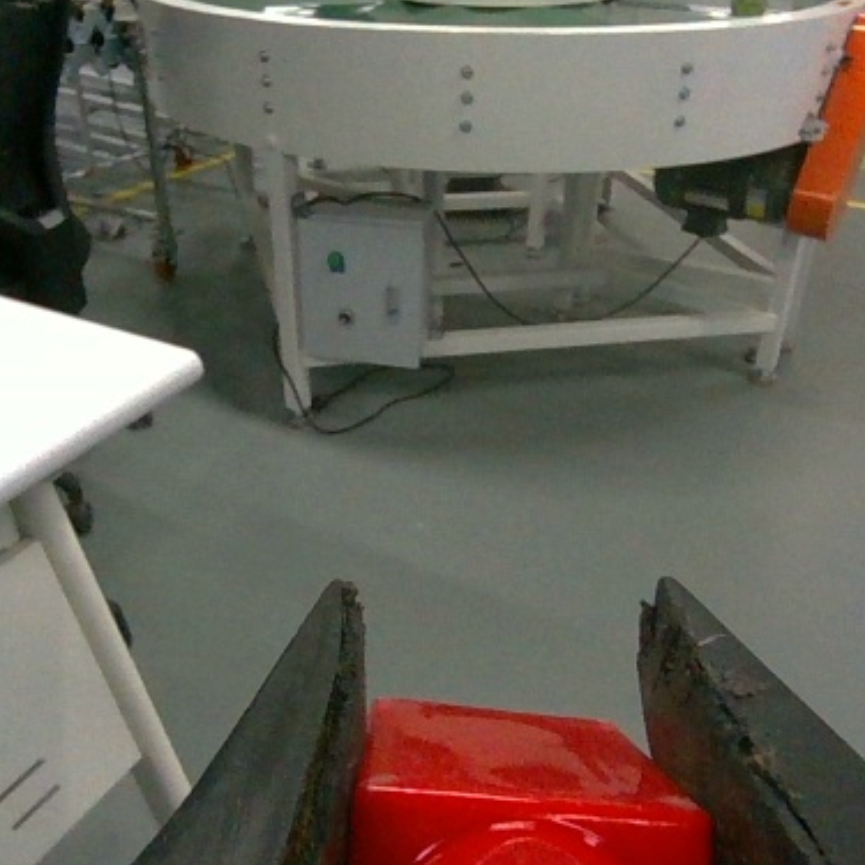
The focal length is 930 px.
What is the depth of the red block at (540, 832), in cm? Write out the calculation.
Real size ≈ 3.1 cm
Endpoints: (354, 832), (711, 832)
Apparent size = 711 − 354 = 357 px
Depth = focal length × real size ÷ apparent size = 930 × 3.1 ÷ 357 = 8.1 cm
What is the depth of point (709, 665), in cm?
8.3
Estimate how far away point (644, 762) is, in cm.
8.2
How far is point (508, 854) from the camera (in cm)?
7.2
